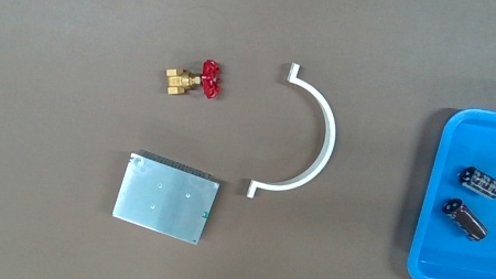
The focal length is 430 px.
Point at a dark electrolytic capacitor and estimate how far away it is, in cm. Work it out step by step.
Pixel: (455, 208)
Endpoints: (447, 201), (482, 238)
Size in pixels = sqrt((482 - 447)^2 + (238 - 201)^2) = 51 px
Physical size ≈ 7.1 cm
Depth = focal length * physical size / size in pixels = 430 * 7.1 / 51 = 59.9 cm
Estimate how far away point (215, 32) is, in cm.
59.5
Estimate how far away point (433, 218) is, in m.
0.630
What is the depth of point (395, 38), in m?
0.586
